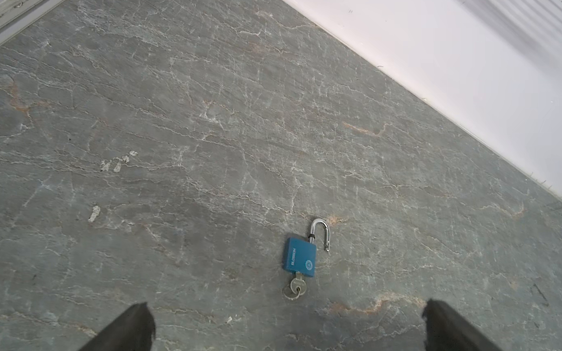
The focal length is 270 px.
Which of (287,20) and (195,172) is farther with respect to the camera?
(287,20)

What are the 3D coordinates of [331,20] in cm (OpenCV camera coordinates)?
(10.4, -29.9, 55.4)

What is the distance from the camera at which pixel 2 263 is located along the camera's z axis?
22.4 cm

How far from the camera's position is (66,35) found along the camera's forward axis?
31.7cm

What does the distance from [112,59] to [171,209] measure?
19.1 cm

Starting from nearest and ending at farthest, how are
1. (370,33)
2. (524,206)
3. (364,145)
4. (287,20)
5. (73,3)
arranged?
(73,3) → (364,145) → (287,20) → (370,33) → (524,206)

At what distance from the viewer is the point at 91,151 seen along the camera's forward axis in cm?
28.2

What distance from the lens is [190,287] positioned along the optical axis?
275 millimetres

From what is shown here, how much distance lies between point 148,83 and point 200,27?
0.439ft

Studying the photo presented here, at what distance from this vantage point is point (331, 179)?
15.94 inches

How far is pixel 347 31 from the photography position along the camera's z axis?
56.2 centimetres

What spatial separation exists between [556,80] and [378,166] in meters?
0.425

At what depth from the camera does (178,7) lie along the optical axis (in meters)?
0.405

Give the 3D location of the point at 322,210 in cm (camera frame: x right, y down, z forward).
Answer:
(5.7, 4.3, 37.7)

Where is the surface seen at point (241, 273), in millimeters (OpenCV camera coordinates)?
(-42, 98, 300)

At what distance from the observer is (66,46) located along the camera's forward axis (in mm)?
312

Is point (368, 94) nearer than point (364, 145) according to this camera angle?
No

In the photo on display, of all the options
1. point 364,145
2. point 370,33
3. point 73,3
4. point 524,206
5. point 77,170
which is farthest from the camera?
point 524,206

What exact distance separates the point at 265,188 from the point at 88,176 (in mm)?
188

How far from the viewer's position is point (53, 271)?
0.773 ft

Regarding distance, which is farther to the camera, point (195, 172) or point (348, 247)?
point (348, 247)

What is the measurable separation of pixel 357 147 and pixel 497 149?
454mm

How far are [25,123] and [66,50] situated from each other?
3.85 inches
